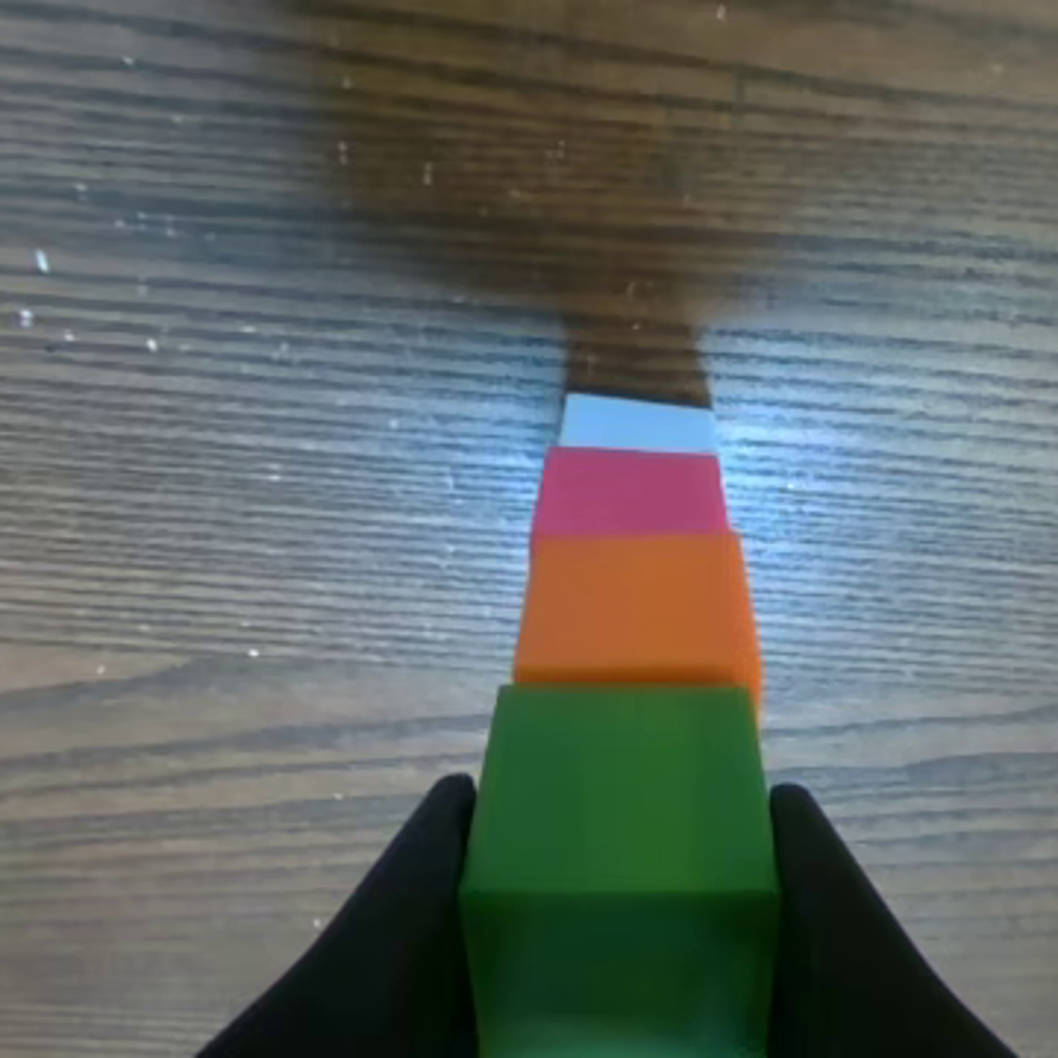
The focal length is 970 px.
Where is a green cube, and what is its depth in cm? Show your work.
Pixel: (621, 894)
Edge pixels: (465, 871), (774, 871)
Apparent size = 774 − 465 = 309 px
Actual size ≈ 2.5 cm
Distance = focal length × actual size ÷ apparent size = 970 × 2.5 ÷ 309 = 7.8 cm
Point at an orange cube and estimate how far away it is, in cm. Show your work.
Pixel: (642, 615)
Edge pixels: (526, 595), (754, 624)
Apparent size = √((754 − 526)² + (624 − 595)²) = 230 px
Actual size ≈ 2.6 cm
Distance = focal length × actual size ÷ apparent size = 970 × 2.6 ÷ 230 = 11.0 cm
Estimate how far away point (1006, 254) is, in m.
0.155
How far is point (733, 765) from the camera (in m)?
0.089
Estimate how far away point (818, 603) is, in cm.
18.9
